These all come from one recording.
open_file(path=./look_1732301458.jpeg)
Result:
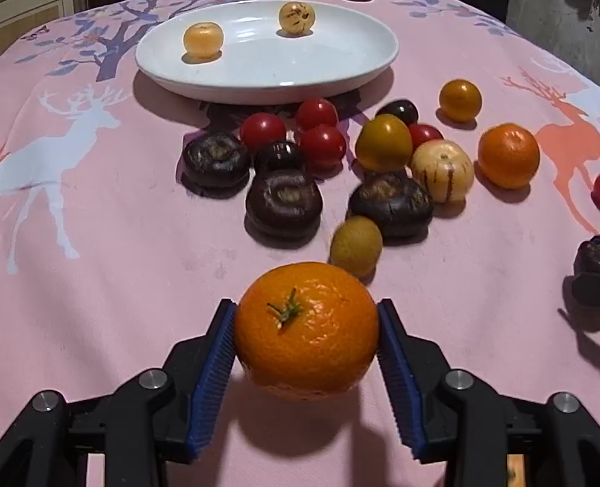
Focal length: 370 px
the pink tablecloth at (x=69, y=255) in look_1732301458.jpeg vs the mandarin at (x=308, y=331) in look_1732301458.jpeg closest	the mandarin
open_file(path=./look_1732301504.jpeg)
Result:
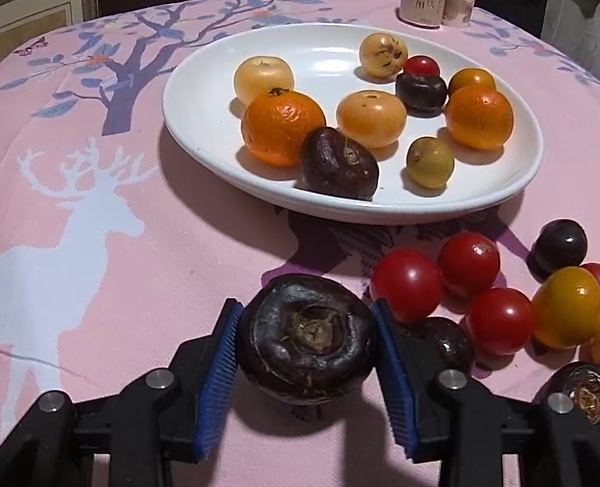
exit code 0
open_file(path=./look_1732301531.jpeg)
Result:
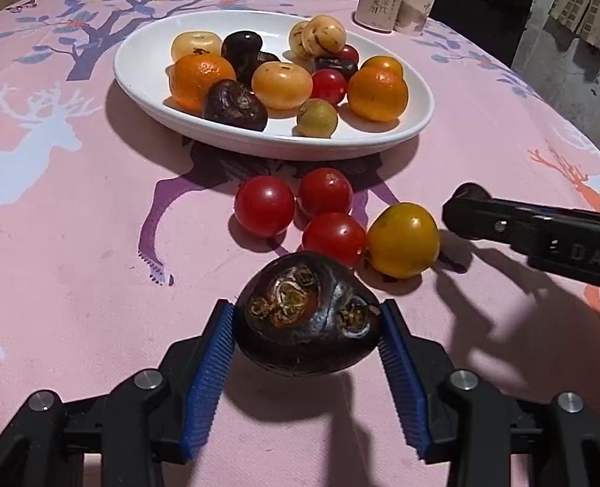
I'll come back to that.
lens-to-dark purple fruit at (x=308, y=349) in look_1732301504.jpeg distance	103 mm
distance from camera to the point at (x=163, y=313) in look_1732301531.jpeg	149 mm
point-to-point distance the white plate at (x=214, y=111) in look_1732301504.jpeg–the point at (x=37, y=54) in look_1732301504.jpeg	369 mm
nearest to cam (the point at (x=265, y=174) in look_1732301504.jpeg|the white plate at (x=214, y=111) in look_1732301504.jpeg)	the point at (x=265, y=174) in look_1732301504.jpeg
